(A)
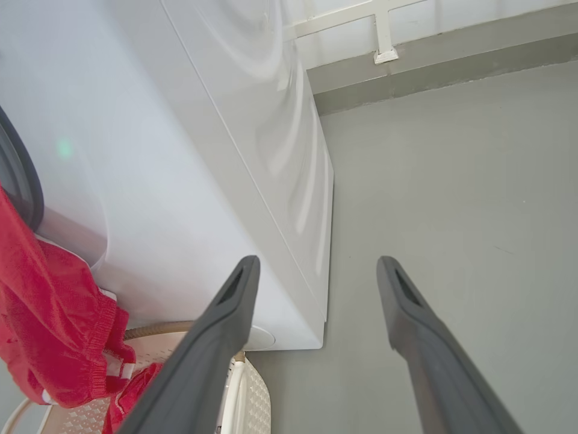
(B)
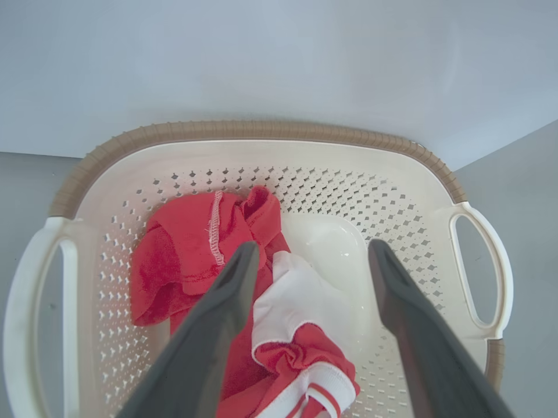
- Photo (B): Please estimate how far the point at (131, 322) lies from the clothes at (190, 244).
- About 7.0cm.
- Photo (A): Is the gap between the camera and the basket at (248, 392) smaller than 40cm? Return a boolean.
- True
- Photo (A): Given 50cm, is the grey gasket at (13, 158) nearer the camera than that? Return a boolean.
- True
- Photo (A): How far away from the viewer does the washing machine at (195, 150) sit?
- About 19.1cm.
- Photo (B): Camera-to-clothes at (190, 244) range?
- About 21.4cm.
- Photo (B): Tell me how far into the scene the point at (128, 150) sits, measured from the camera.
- About 17.7cm.
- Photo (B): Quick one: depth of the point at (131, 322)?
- About 21.1cm.
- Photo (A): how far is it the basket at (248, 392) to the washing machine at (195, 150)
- About 24.2cm.
